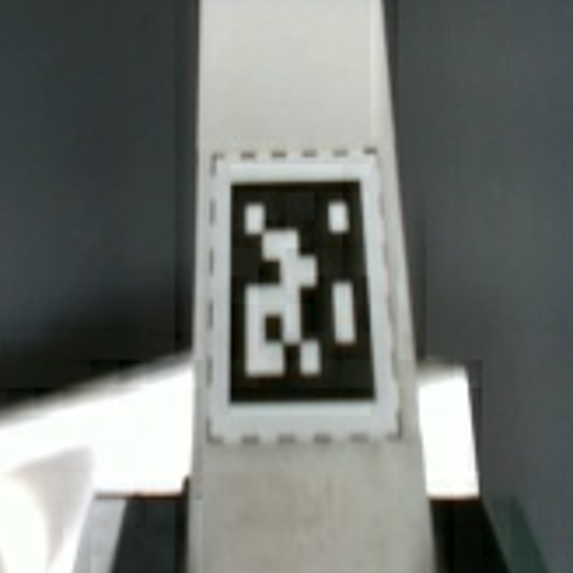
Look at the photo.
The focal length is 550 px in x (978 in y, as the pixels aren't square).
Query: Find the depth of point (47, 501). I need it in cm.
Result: ~19.0 cm
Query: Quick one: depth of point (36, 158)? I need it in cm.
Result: ~19.2 cm
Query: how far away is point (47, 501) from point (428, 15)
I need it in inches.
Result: ~6.7 in
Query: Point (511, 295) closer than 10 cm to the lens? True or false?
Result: False
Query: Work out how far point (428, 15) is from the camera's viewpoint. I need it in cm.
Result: ~21.2 cm
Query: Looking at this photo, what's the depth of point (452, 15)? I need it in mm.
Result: ~213 mm
